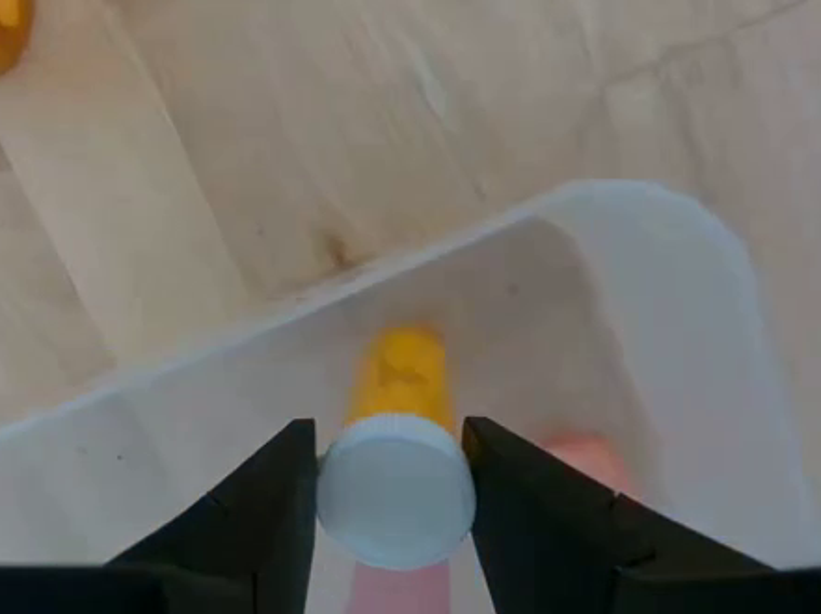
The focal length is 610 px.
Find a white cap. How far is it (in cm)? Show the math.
Position in the image: (393, 480)
Opposite edges: (395, 413), (395, 568)
Span in pixels = 568 − 413 = 155 px
Actual span ≈ 2.6 cm
Distance from the camera = focal length × actual span / span in pixels = 610 × 2.6 / 155 = 10.2 cm
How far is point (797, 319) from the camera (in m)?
0.134
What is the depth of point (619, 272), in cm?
13.8
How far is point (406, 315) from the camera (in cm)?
15.1
